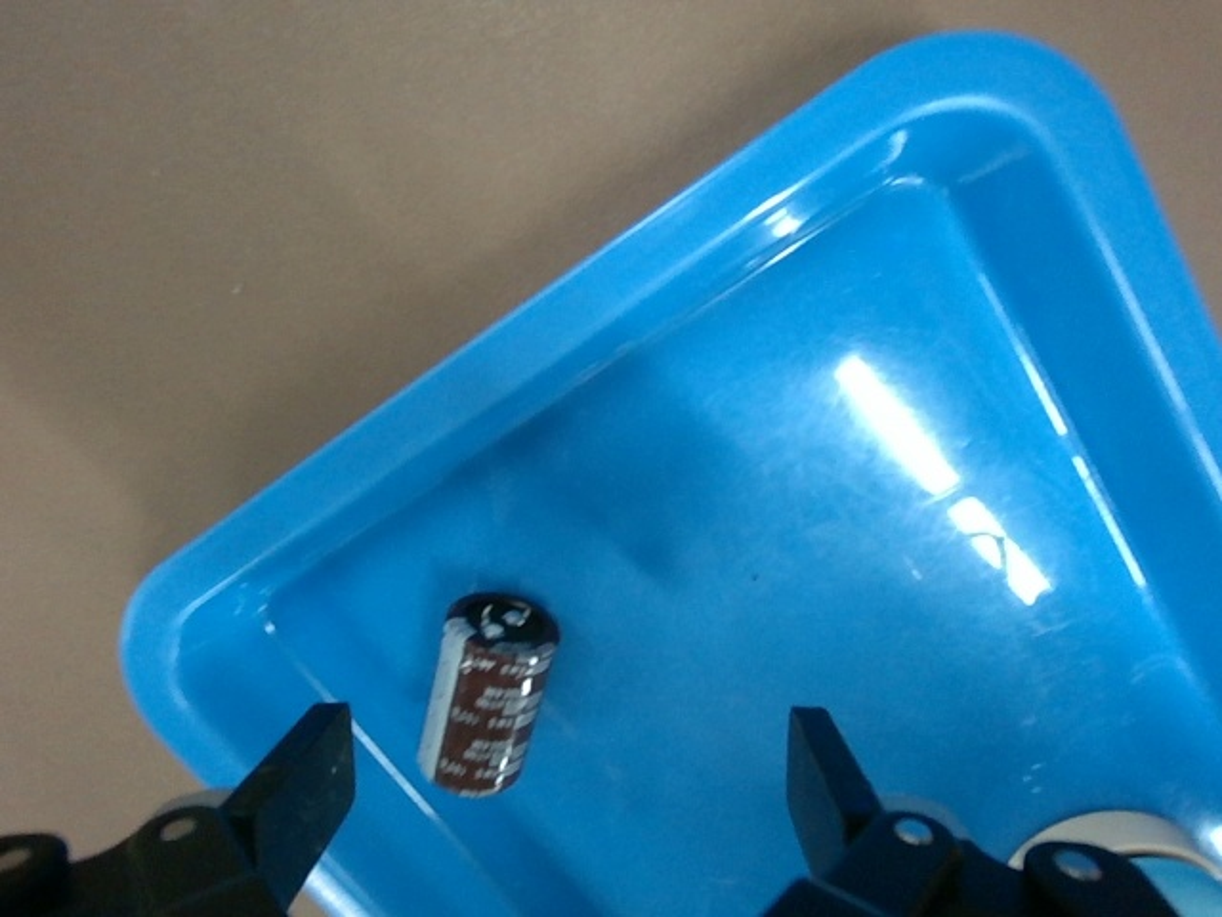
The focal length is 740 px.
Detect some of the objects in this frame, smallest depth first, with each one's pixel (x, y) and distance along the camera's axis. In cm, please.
brown cylindrical capacitor: [497, 650]; 18.3 cm
blue plastic tray: [902, 419]; 18.8 cm

